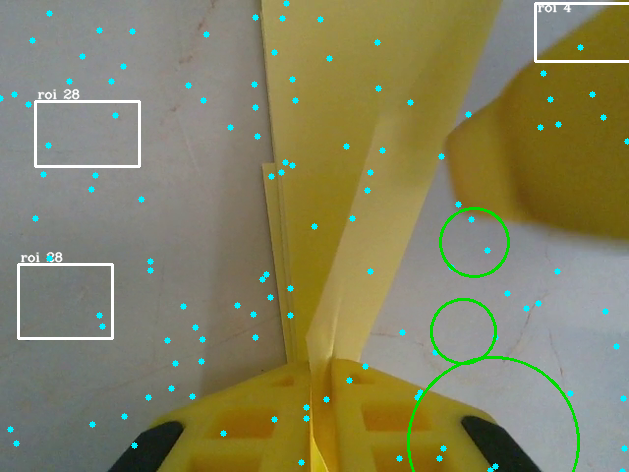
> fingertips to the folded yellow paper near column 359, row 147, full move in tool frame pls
The gripper-frame move from the fingertips to the folded yellow paper near column 359, row 147 is 11 millimetres to the right, 47 millimetres up and 40 millimetres forward.
